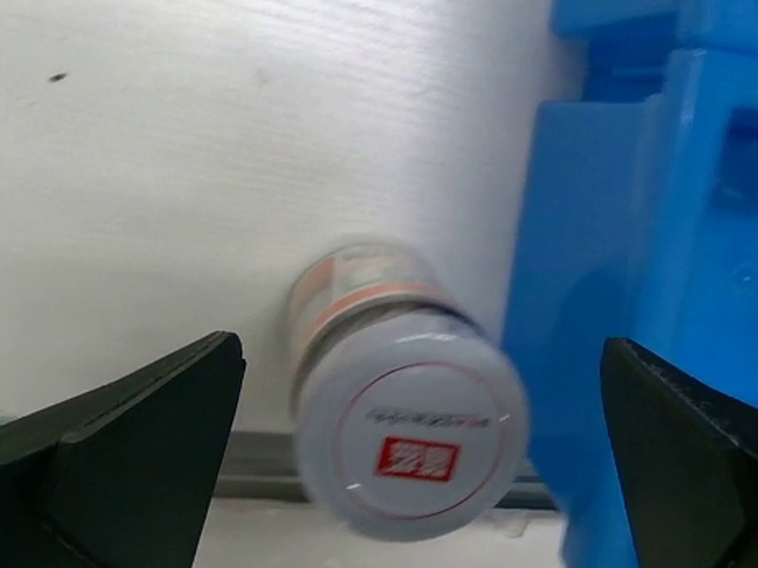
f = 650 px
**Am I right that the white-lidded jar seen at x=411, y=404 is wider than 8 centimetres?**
No.

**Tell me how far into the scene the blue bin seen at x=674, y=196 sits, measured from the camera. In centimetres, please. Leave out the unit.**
14.4

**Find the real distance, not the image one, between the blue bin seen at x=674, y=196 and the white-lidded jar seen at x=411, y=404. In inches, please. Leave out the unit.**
3.1

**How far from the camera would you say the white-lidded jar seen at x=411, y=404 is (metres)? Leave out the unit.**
0.159

